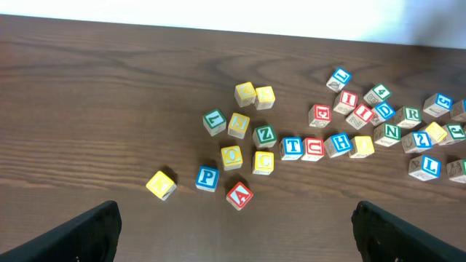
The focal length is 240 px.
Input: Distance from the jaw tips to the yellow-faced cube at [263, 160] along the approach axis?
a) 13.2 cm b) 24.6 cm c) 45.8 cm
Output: b
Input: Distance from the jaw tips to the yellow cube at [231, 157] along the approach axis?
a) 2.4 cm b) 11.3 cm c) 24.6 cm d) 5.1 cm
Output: c
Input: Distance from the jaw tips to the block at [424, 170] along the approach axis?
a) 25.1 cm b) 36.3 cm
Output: a
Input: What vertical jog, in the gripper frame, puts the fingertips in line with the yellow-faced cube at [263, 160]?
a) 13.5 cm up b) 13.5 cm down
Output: b
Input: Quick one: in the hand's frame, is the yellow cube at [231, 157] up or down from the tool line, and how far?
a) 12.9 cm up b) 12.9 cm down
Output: b
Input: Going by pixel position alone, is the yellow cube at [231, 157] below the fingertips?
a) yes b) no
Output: b
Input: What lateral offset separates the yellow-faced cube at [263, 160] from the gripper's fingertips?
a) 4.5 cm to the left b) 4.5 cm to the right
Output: b
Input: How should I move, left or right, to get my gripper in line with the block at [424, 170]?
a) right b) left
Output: a
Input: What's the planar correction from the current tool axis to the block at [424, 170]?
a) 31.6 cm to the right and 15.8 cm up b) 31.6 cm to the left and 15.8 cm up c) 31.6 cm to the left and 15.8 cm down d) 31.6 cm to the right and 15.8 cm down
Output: d
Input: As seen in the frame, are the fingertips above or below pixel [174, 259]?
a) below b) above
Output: b
